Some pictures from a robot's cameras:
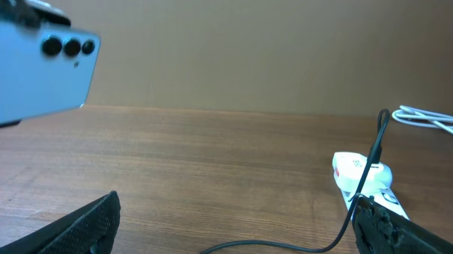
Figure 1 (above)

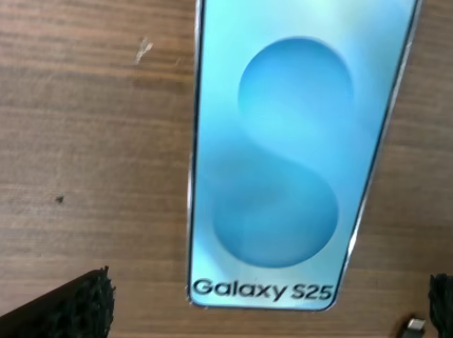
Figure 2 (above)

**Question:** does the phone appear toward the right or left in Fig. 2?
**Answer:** Right.

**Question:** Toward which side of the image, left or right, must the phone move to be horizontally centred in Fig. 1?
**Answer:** Right.

